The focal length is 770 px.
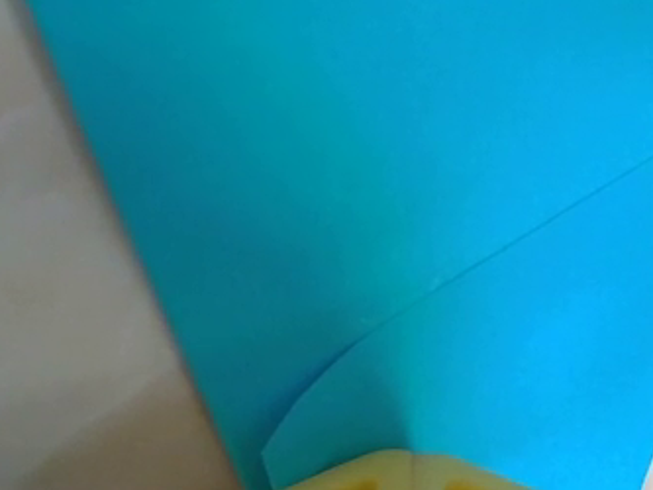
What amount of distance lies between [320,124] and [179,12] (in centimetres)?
1.7

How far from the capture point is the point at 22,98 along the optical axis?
6.4 centimetres

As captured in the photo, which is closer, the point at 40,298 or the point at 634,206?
the point at 40,298

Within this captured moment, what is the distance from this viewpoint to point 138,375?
76 millimetres

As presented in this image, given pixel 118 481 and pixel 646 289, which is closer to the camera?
pixel 118 481

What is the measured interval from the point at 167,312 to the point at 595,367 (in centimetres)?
6.1

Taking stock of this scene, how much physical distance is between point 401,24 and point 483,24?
10 mm

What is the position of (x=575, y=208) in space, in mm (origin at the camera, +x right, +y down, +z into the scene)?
(31, -5, 94)

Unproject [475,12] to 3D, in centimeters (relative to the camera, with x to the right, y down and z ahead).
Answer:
(1.6, -2.5, 8.0)

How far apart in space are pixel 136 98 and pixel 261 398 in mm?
34

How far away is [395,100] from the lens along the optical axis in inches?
3.09

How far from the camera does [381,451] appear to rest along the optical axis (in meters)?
0.091

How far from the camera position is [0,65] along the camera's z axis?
2.48 inches

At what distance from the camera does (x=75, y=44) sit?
65 mm

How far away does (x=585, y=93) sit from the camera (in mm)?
89

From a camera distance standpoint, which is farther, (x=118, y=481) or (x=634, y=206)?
(x=634, y=206)

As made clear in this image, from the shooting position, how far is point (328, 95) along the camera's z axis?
0.075 m

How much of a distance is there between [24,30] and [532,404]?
74 mm

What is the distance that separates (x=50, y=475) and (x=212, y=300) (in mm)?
22

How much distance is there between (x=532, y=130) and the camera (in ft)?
0.287

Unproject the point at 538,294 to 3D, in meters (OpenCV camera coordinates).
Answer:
(0.027, 0.006, 0.096)
